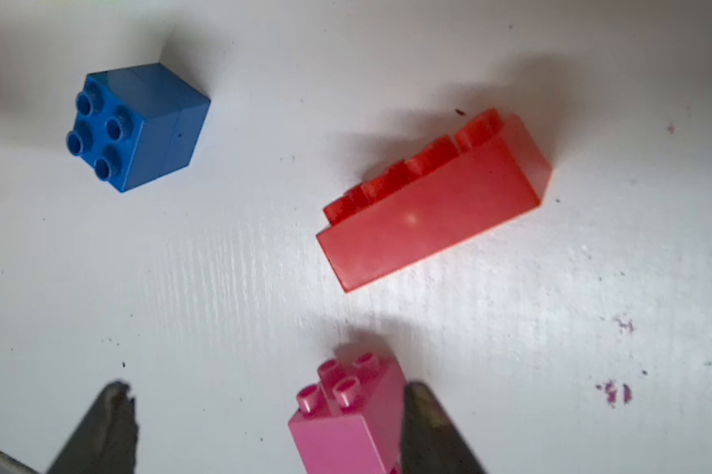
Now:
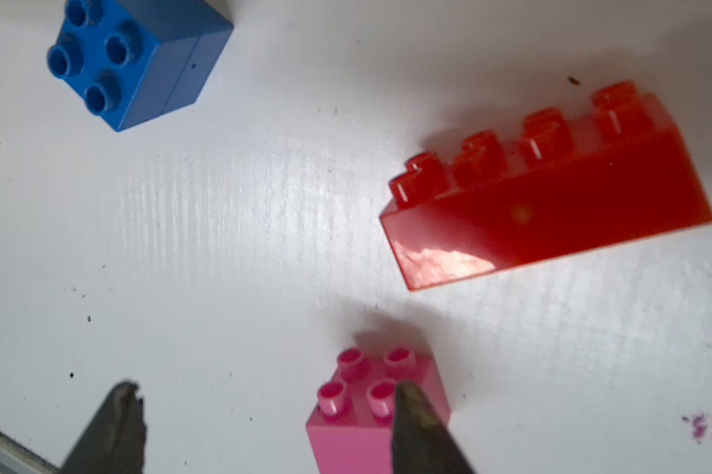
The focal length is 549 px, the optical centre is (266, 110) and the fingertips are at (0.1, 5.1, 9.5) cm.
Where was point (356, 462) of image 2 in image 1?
[329, 450]
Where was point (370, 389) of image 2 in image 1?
[336, 386]
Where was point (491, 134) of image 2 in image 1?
[403, 162]
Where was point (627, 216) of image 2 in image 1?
[485, 207]
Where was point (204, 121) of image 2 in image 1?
[196, 179]
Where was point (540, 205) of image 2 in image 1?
[422, 208]
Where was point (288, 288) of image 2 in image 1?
[277, 313]
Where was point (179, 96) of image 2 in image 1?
[171, 161]
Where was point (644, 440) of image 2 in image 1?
[571, 412]
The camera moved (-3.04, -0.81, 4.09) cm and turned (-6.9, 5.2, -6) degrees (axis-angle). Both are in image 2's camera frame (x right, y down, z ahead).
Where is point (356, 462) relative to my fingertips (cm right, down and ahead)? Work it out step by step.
Match in image 1: (329, 450)
Lens distortion: small
With the camera's turn undone = (329, 450) rotated by (6.9, -5.2, 6) degrees = (246, 365)
Parallax in x = 246 - 356 = -110 px
Pixels from centre = 246 - 266 = -20 px
Depth = (focal length × move right - pixels from centre × move ahead) / parallax = (549 × (-3.04) - (-20) × 4.09) / (-110) = (-1668.96 - (-81.8)) / (-110) = -1587.16 / (-110) = 14.4 cm
Right of the camera ≈ 2.4 cm
Down from the camera ≈ 8.6 cm
From the fingertips = (right, down, depth) - fingertips = (2.4, 8.6, 14.4) - (0.1, 5.1, 9.5) = (2.3, 3.5, 4.9) cm
Would closing now pinch that exact spot? no
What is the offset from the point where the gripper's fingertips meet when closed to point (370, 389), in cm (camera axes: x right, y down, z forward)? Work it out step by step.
Match in image 1: (336, 386)
Lens distortion: small
With the camera's turn undone = (336, 386) rotated by (6.9, -5.2, 6) degrees = (259, 309)
Parallax in x = 259 - 370 = -111 px
Pixels from centre = 259 - 266 = -7 px
Depth = (focal length × move right - pixels from centre × move ahead) / parallax = (549 × (-3.04) - (-7) × 4.09) / (-111) = (-1668.96 - (-28.63)) / (-111) = -1640.33 / (-111) = 14.8 cm
Right of the camera ≈ 2.8 cm
Down from the camera ≈ 7.0 cm
From the fingertips = (right, down, depth) - fingertips = (2.8, 7.0, 14.8) - (0.1, 5.1, 9.5) = (2.7, 1.9, 5.3) cm
Would closing now pinch that exact spot? no
